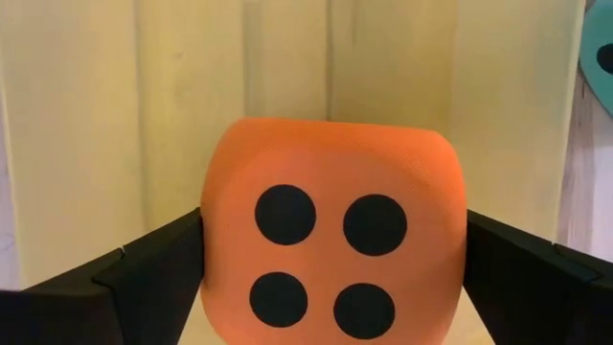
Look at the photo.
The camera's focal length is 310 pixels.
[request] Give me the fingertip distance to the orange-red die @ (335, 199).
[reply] approx 0.026 m
